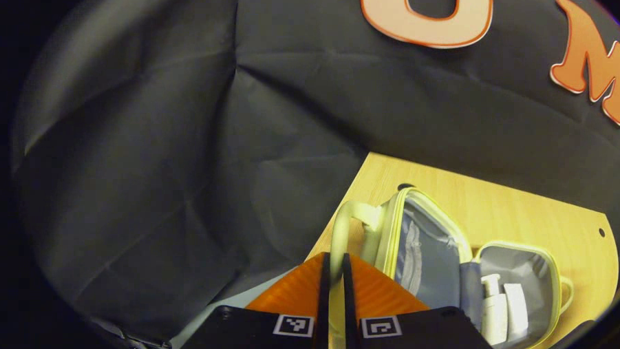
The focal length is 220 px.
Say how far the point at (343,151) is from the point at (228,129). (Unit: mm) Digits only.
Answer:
387
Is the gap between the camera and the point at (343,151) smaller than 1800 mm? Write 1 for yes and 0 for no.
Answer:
1
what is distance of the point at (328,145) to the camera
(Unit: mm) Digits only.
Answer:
728
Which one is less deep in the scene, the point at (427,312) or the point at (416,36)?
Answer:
point at (427,312)
